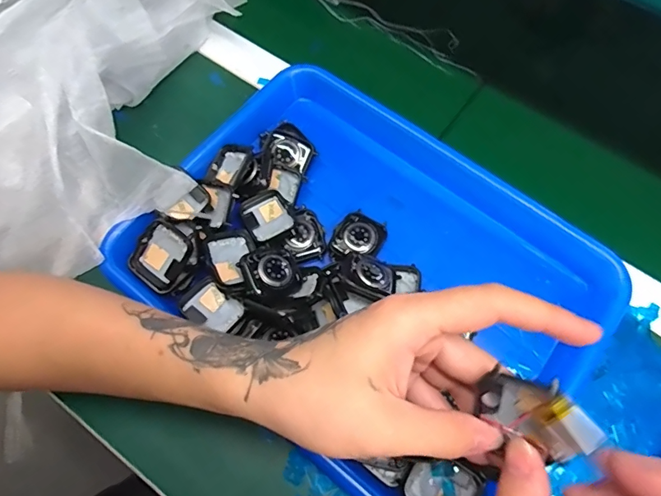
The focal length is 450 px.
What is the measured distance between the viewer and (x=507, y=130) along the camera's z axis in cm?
41.5

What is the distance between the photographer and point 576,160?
0.410 metres

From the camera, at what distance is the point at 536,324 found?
0.189 metres

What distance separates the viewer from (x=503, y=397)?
211 millimetres

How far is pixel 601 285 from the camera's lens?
1.084 ft

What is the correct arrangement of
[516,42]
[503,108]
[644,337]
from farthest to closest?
1. [516,42]
2. [503,108]
3. [644,337]

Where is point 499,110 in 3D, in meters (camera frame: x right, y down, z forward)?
(0.154, -0.125, 0.411)

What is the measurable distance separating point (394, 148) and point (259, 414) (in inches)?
9.86

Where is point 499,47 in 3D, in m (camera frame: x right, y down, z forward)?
(0.332, -0.392, 0.885)

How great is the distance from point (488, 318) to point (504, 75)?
0.860m

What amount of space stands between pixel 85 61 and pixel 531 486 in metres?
0.361

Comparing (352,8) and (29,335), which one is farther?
(352,8)

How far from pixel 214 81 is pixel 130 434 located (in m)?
0.325

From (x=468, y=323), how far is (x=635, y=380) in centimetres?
23.1

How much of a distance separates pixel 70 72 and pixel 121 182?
8.0 centimetres

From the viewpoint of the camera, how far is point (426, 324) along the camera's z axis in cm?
19.4

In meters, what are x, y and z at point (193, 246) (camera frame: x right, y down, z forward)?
(-0.099, -0.001, 0.321)

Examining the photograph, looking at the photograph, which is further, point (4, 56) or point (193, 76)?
point (193, 76)

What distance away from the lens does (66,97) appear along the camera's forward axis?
301mm

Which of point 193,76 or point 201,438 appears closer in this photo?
point 201,438

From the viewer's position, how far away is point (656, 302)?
35.5 centimetres

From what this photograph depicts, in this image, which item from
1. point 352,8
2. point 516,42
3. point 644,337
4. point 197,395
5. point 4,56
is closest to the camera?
point 197,395

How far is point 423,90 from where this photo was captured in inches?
19.53
